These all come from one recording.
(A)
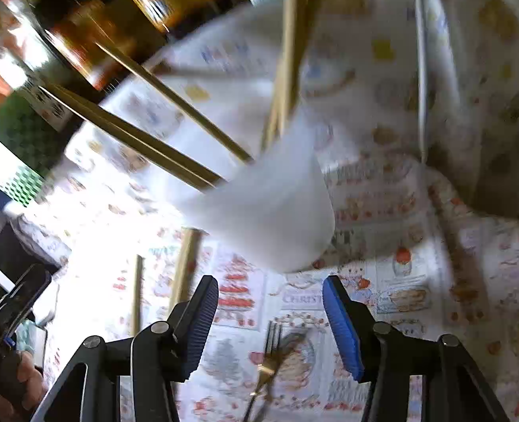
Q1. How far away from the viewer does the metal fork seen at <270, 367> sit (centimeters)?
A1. Somewhere near 13.7 cm.

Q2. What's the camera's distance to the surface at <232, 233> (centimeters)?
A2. Estimated at 12.1 cm.

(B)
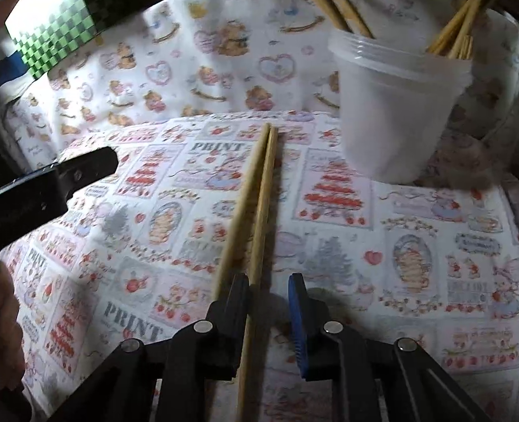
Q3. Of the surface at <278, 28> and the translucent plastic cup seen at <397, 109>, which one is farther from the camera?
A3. The surface at <278, 28>.

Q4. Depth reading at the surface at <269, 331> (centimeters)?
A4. The camera is 11.9 cm from the surface at <269, 331>.

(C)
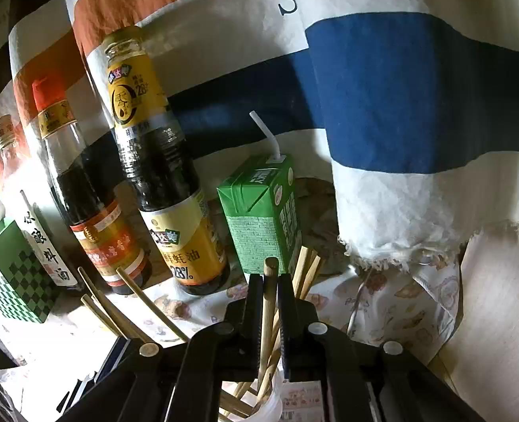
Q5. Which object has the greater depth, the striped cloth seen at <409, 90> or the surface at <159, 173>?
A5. The farther one is the surface at <159, 173>.

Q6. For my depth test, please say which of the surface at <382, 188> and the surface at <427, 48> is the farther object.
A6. It's the surface at <382, 188>.

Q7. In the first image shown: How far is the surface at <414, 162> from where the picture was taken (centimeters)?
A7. It's roughly 16.4 cm from the lens.

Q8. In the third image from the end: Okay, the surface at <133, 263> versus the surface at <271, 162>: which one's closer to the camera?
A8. That's the surface at <271, 162>.

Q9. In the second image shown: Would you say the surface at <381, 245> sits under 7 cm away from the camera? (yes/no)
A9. No.

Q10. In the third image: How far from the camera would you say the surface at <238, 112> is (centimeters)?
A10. Looks like 19.0 cm.

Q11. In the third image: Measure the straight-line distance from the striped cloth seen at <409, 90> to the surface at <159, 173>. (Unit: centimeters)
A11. Close to 16.5 cm.

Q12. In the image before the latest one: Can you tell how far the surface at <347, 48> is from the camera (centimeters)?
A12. The camera is 10.5 cm from the surface at <347, 48>.

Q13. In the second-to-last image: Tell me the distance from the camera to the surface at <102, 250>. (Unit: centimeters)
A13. Close to 17.3 cm.

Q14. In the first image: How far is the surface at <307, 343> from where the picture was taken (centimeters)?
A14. Estimated at 13.6 cm.

